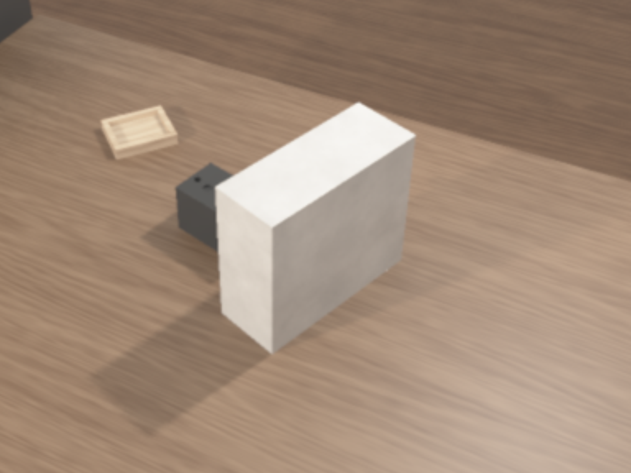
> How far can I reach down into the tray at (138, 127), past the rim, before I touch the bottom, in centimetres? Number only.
0.8
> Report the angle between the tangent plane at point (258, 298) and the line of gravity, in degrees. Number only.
0
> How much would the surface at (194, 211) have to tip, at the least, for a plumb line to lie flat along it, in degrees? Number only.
0
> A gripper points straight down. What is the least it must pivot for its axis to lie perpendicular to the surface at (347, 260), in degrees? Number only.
90
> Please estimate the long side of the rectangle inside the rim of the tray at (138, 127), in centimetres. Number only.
6.5
